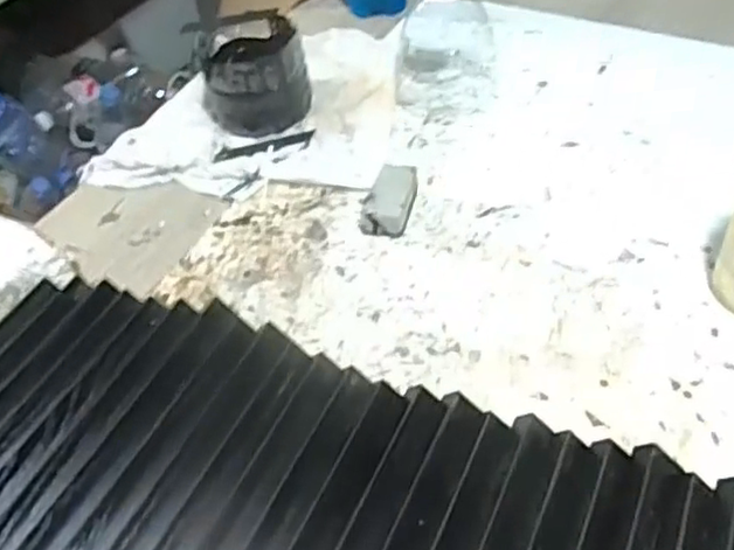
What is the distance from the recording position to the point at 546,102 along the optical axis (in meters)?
0.783

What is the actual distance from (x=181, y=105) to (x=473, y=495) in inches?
22.22

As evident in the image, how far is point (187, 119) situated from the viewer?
31.46 inches

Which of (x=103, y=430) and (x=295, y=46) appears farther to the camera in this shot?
(x=295, y=46)

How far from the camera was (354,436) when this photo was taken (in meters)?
0.449

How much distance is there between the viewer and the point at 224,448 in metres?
0.453

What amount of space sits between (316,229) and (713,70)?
454 millimetres

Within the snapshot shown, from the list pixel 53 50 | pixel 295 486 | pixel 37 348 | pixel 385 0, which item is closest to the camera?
pixel 295 486

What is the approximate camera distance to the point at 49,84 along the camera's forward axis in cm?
158.9

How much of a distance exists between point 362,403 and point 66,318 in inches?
8.70

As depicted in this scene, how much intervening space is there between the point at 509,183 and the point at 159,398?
1.255ft

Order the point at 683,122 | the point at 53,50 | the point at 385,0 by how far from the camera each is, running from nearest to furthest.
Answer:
the point at 683,122 < the point at 385,0 < the point at 53,50

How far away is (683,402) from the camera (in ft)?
1.736

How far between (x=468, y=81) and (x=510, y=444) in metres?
0.478

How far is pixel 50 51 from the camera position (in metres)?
1.600

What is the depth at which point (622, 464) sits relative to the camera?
0.422m

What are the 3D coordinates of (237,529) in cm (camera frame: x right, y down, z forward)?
(-7.1, 13.9, 41.7)

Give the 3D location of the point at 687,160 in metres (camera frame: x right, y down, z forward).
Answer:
(0.294, -0.105, 0.694)

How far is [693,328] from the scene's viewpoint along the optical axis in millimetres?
573

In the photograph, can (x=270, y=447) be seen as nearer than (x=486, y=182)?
Yes

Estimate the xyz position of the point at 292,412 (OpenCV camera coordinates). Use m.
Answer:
(-0.045, 0.084, 0.465)

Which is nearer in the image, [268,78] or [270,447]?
[270,447]

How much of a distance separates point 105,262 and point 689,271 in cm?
50.0
